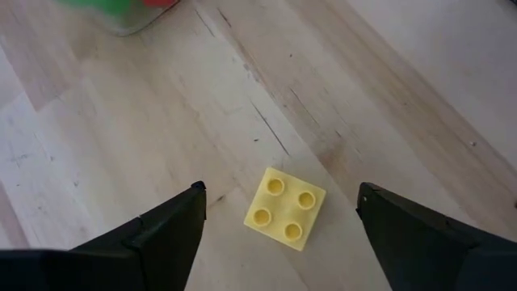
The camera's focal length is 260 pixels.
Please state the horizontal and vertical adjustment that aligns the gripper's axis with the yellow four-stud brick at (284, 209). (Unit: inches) right 0.1 inches and down 0.8 inches
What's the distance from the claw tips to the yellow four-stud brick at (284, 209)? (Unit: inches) 1.2 inches
